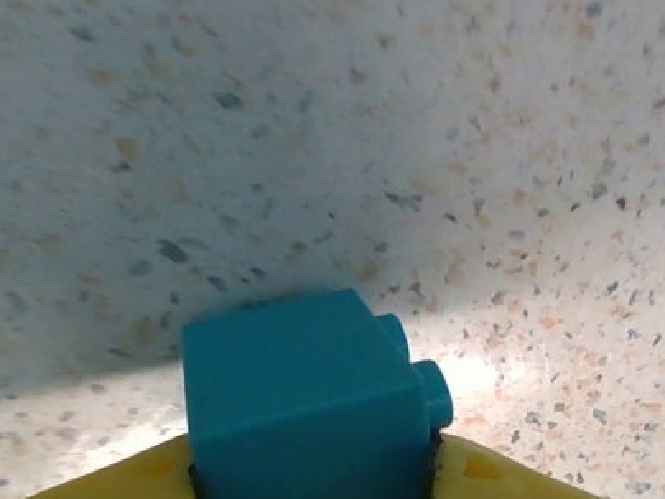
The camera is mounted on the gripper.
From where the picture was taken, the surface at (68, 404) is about 10.9cm away.
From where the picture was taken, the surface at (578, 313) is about 12.5cm away.
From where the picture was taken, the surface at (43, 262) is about 10.2cm away.
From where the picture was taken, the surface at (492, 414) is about 12.7cm away.
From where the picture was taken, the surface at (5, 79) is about 9.3cm away.
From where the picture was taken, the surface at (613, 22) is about 11.1cm away.
